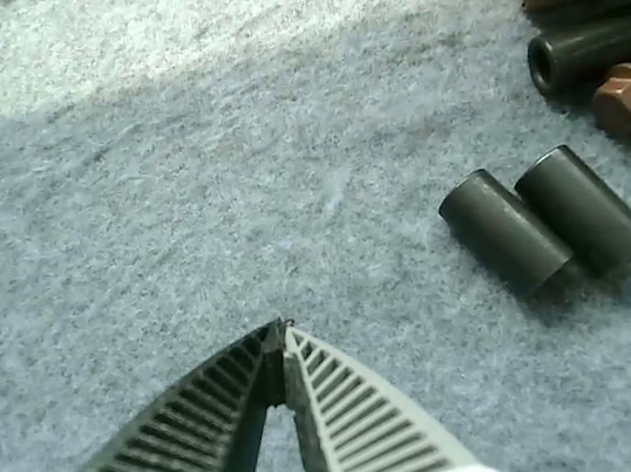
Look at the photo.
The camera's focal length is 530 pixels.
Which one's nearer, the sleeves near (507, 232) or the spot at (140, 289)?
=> the sleeves near (507, 232)
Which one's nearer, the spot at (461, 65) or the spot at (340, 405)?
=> the spot at (340, 405)
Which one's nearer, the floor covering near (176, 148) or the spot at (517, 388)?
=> the spot at (517, 388)
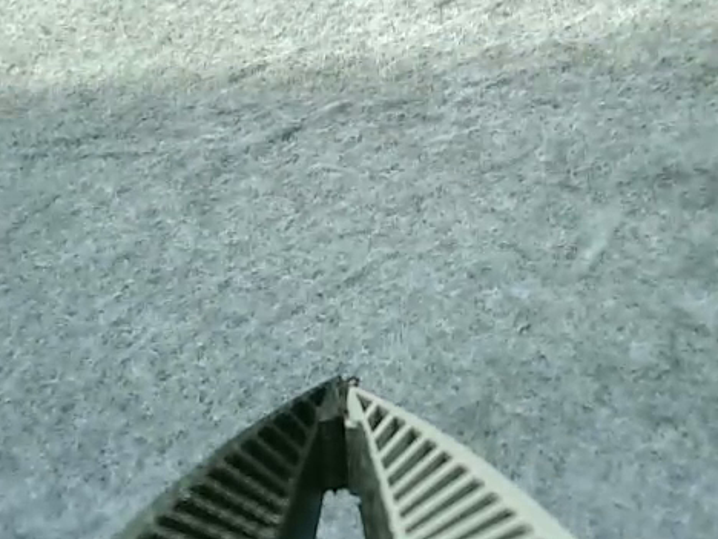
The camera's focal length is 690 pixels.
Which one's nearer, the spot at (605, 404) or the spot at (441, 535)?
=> the spot at (441, 535)
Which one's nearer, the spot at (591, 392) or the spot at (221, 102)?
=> the spot at (591, 392)
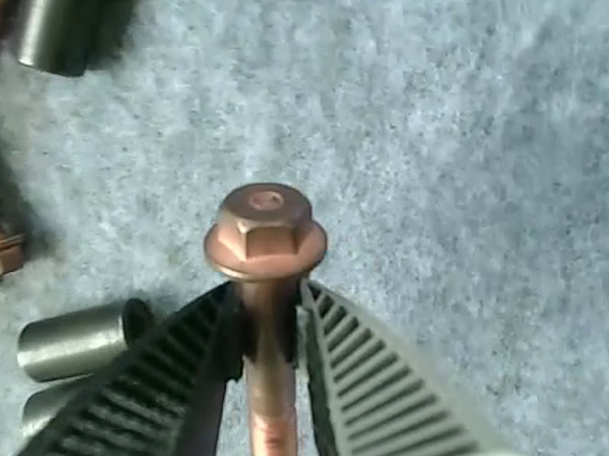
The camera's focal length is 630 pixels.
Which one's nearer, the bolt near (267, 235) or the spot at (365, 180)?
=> the bolt near (267, 235)
